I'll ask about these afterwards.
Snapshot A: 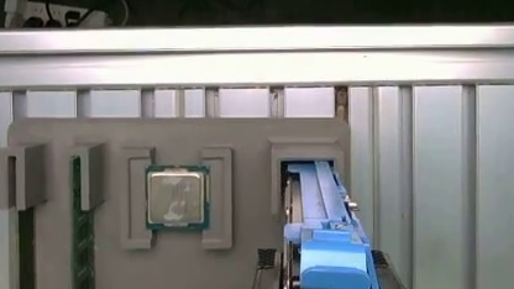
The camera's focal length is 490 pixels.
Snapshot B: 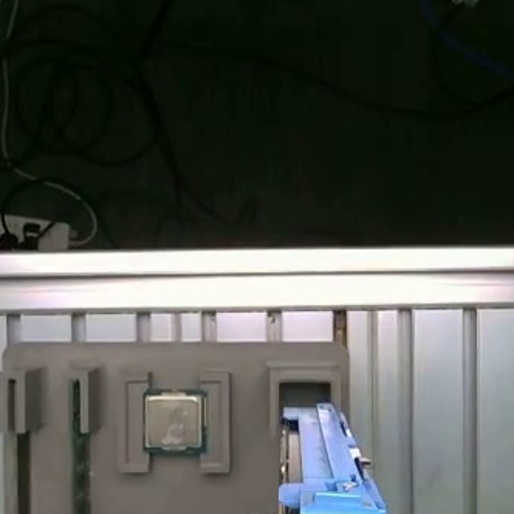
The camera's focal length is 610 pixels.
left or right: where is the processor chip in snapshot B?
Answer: left
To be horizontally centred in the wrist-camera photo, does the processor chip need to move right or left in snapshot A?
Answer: right
